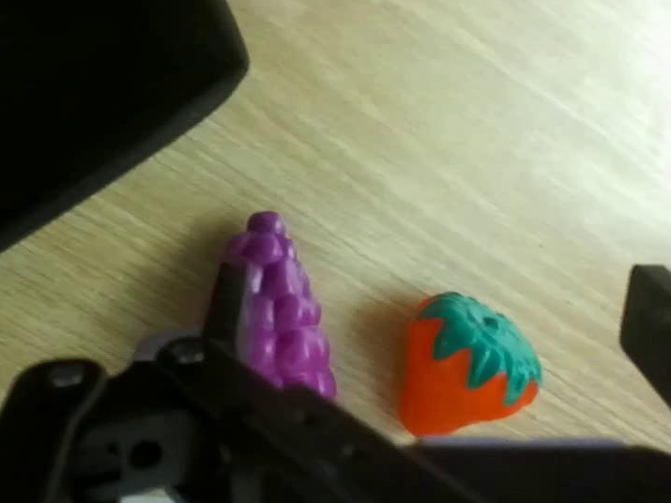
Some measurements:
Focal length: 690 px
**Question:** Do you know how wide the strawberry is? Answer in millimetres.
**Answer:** 42 millimetres

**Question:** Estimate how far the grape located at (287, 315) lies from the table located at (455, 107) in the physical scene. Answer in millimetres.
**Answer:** 101 millimetres

